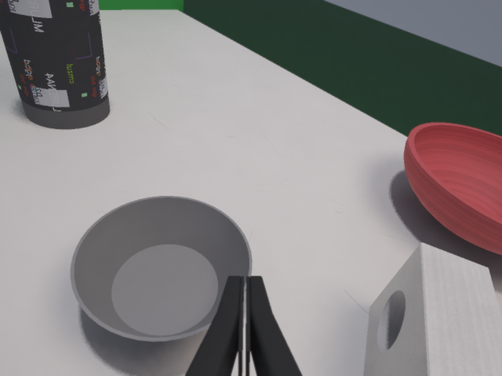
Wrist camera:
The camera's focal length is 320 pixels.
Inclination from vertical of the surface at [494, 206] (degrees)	60
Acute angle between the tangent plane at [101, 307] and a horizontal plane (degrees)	63
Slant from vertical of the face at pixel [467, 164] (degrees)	46
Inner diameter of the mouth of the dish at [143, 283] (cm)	7.3
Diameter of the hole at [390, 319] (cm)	2.7
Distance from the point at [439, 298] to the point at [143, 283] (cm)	12.7
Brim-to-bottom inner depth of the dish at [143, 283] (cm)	2.4
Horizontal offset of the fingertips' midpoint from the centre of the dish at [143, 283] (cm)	4.5
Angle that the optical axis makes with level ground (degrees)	40
